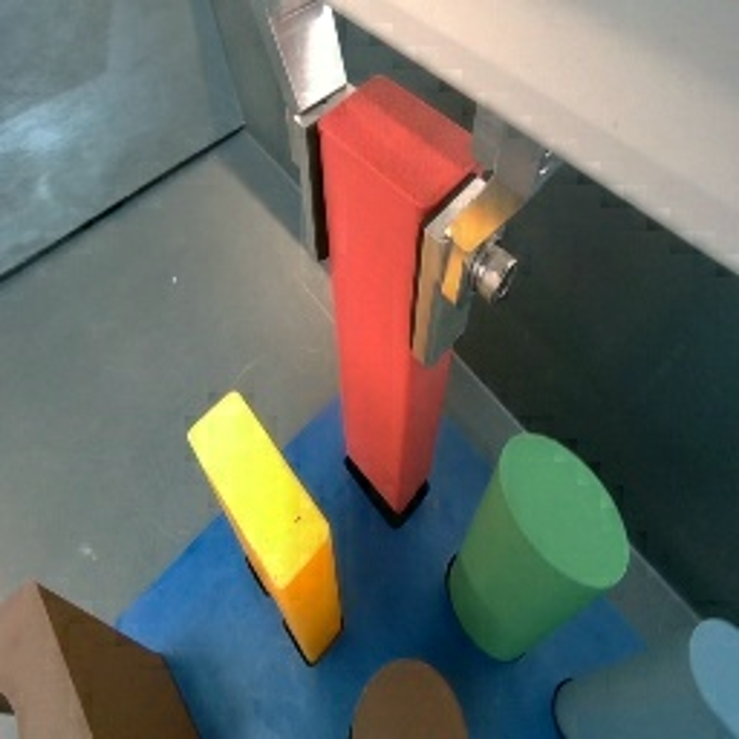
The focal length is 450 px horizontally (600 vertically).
I'm wondering how far the surface at (x=630, y=466) is from the surface at (x=601, y=275). Use millimeters. -> 90
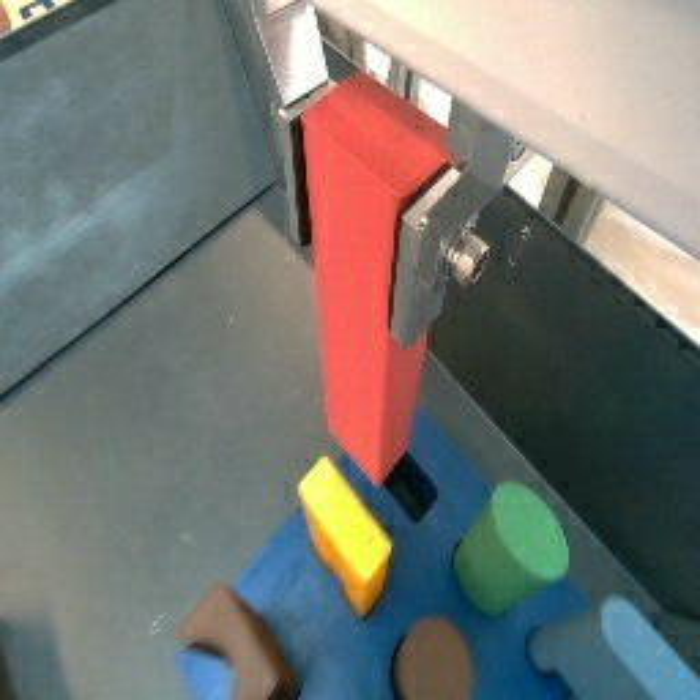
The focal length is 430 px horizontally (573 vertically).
I'm wondering how far the surface at (x=531, y=138) is from the surface at (x=570, y=241). Use millimeters. -> 271
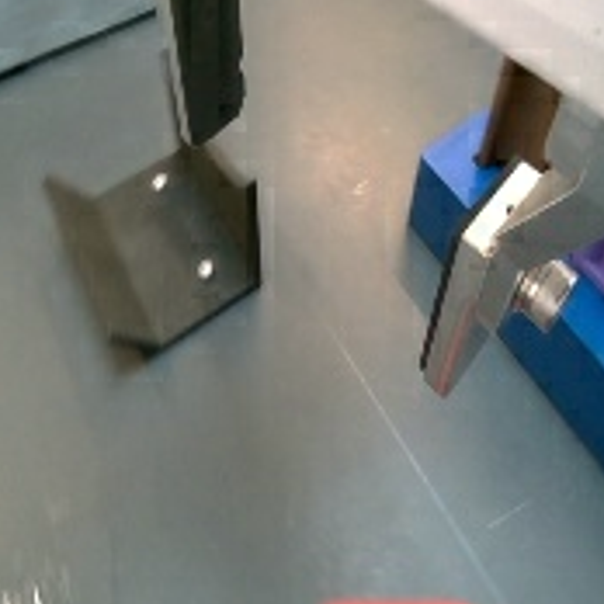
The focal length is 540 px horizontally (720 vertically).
I'm wondering how far the surface at (x=362, y=310) is from the surface at (x=126, y=338). Use millimeters. -> 155
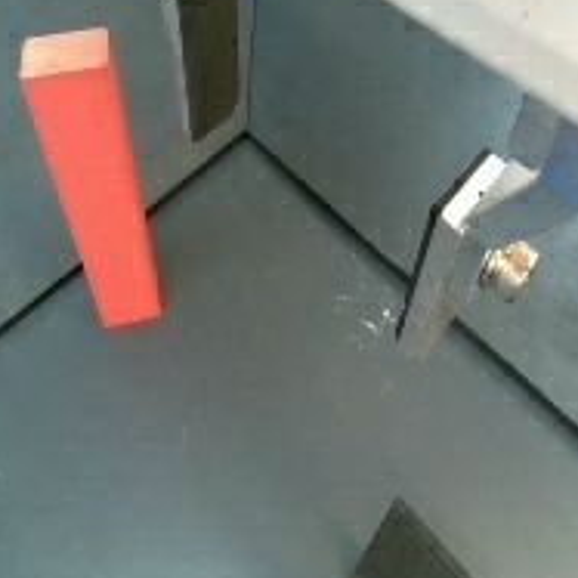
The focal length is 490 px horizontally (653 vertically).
I'm wondering how far the surface at (x=520, y=415) is from the surface at (x=319, y=350). Use millimeters. -> 134
